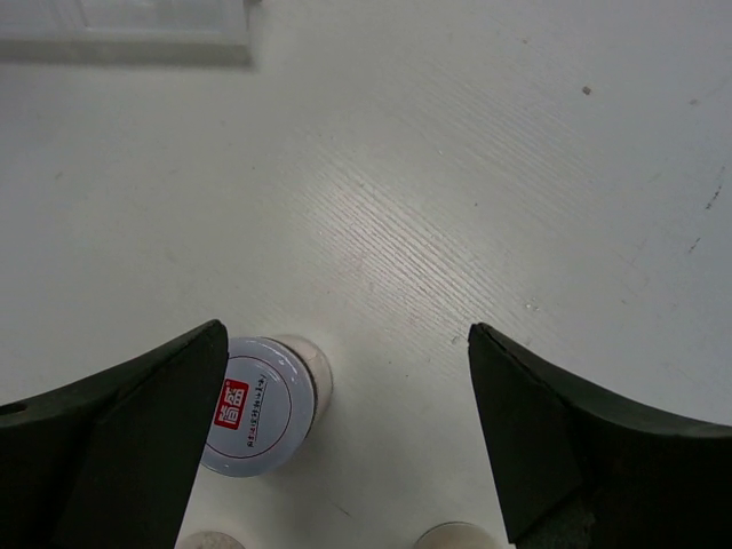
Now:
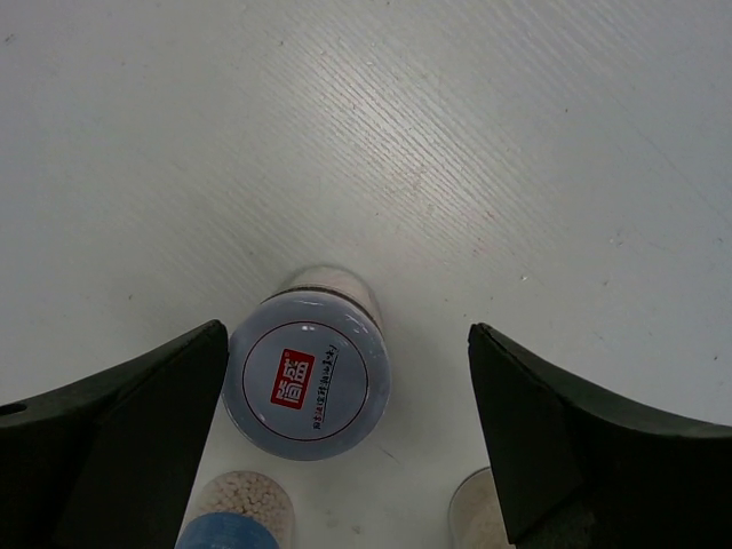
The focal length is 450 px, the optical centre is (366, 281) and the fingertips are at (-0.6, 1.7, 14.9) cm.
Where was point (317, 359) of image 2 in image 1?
[251, 387]
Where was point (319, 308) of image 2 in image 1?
[254, 345]
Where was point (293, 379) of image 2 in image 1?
[232, 403]
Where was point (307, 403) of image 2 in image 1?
[242, 424]
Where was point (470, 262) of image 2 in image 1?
[408, 329]
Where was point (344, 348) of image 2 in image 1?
[272, 377]
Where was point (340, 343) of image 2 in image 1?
[269, 373]
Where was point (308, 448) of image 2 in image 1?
[243, 465]
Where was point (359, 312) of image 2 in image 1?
[288, 352]
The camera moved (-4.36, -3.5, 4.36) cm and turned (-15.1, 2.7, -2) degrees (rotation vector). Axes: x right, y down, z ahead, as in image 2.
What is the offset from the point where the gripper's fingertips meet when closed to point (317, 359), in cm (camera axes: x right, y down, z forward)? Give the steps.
Match in image 1: (251, 387)
Lens distortion: small
With the camera's turn undone = (251, 387) rotated by (15.1, -2.7, 2) degrees = (230, 263)
Disparity in y = 263 − 359 = -96 px
Pixels from centre = 263 − 281 = -18 px
Depth = (focal length × move down − pixels from centre × move ahead) ÷ disparity = (450 × (-3.5) − (-18) × 4.36) ÷ (-96) = (-1575 − (-78.48)) ÷ (-96) = -1496.52 ÷ (-96) = 15.6 cm
Right of the camera = (x − centre x) × depth ÷ focal length = (317 − 366) × 15.6 ÷ 450 = -1.7 cm
Down from the camera = (y − centre y) × depth ÷ focal length = (359 − 281) × 15.6 ÷ 450 = 2.7 cm
Offset = (right, down, depth) − fingertips = (-1.7, 2.7, 15.6) − (-0.6, 1.7, 14.9) = (-1.1, 1.0, 0.7) cm
Is that point where the fingertips would close? maybe
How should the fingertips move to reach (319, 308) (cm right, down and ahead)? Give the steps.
Match in image 1: (254, 345)
Lens distortion: small
With the camera's turn undone = (254, 345) rotated by (15.1, -2.7, 2) degrees = (231, 221)
Disparity in x = 231 − 319 = -88 px
Pixels from centre = 231 − 366 = -135 px
Depth = (focal length × move right − pixels from centre × move ahead) ÷ disparity = (450 × (-4.36) − (-135) × 4.36) ÷ (-88) = (-1962 − (-588.6)) ÷ (-88) = -1373.4 ÷ (-88) = 15.6 cm
Right of the camera = (x − centre x) × depth ÷ focal length = (319 − 366) × 15.6 ÷ 450 = -1.6 cm
Down from the camera = (y − centre y) × depth ÷ focal length = (308 − 281) × 15.6 ÷ 450 = 0.9 cm
Offset = (right, down, depth) − fingertips = (-1.6, 0.9, 15.6) − (-0.6, 1.7, 14.9) = (-1.0, -0.8, 0.7) cm
Is that point where the fingertips would close? maybe
